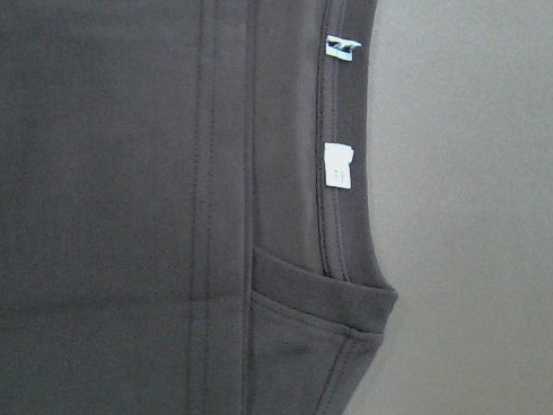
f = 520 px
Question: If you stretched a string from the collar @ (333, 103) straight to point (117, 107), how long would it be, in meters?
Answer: 0.092 m

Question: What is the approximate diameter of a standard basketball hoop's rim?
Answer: About 46 cm (18 inches)

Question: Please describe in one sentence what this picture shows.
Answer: A dark greyish-brown garment with a collar and two small pale labels lies folded on a plain beige surface.

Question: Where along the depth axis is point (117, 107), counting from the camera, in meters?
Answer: 0.210 m

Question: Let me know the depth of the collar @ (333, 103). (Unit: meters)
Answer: 0.233 m

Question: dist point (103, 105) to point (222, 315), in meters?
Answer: 0.097 m

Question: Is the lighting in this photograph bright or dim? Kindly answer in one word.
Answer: Dim

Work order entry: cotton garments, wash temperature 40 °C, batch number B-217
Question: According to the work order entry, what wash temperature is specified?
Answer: 40 °C

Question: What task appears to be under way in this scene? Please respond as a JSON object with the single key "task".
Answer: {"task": "handling or folding a garment"}

